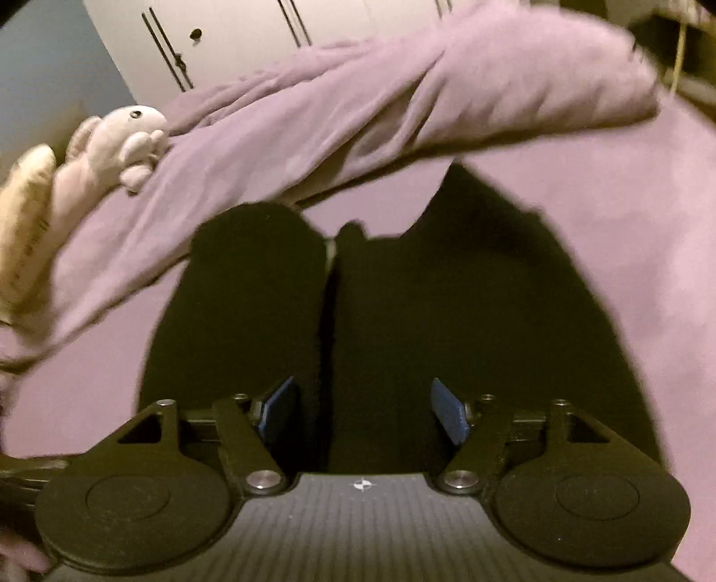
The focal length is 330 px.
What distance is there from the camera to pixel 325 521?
0.154 feet

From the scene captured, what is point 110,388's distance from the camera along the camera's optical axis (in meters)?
0.320

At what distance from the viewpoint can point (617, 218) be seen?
0.236 meters

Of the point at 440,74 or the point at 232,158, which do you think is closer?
the point at 440,74

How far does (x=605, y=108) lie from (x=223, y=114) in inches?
29.22

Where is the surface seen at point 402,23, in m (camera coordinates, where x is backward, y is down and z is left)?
(-1.350, -1.546, -0.214)

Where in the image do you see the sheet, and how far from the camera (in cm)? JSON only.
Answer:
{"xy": [627, 224], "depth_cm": 22.9}

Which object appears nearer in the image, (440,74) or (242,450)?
(242,450)

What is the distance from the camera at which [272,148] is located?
1.338 feet

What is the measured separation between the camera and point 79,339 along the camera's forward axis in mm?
443

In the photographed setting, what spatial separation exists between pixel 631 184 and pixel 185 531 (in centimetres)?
41.7

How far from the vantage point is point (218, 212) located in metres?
0.424

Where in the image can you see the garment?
(403, 323)

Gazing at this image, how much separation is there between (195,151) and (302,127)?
0.182 metres

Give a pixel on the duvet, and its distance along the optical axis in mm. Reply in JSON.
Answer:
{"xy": [403, 99], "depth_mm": 371}

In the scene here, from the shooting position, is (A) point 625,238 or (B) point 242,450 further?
(A) point 625,238

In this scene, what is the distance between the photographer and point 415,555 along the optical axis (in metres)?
0.040

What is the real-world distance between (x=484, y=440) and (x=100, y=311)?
61.9 cm

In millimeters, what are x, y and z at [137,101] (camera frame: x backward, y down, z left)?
(-1601, -1409, 1575)

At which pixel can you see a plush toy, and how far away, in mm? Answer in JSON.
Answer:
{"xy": [125, 143], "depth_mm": 446}

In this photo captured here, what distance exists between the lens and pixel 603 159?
0.964ft
